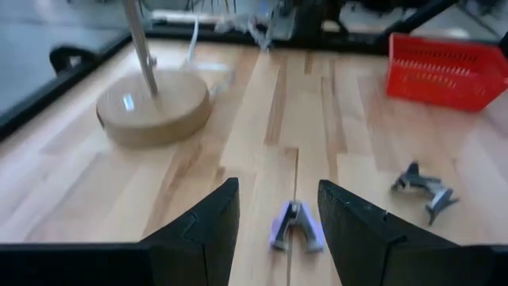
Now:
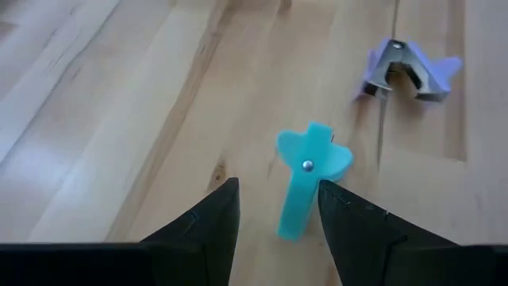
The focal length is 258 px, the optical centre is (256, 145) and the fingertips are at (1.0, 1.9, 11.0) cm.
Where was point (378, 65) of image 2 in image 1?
[280, 228]
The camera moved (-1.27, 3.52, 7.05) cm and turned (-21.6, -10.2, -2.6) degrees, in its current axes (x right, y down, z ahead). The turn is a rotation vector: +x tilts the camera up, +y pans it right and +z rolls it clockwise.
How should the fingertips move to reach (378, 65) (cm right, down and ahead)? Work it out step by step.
In image 1: (280, 228)
Lens distortion: small
Corrected for the turn = (280, 228) rotated by (21.6, 10.2, 2.6) degrees = (324, 131)
Parallax in y = 131 - 65 = 66 px
Pixels from centre = 131 - 145 = -14 px
Depth = (focal length * move down - pixels from centre * move ahead) / parallax = (258 * 3.52 - (-14) * 7.05) / 66 = (908.16 - (-98.7)) / 66 = 1006.86 / 66 = 15.3 cm
Right of the camera = (x - centre x) * depth / focal length = (378 - 256) * 15.3 / 258 = 7.2 cm
Down from the camera = (y - centre y) * depth / focal length = (65 - 145) * 15.3 / 258 = -4.7 cm
From the fingertips = (right, down, depth) - fingertips = (7.2, -4.7, 15.3) - (1.0, 1.9, 11.0) = (6.2, -6.6, 4.3) cm
Between the fingers? no
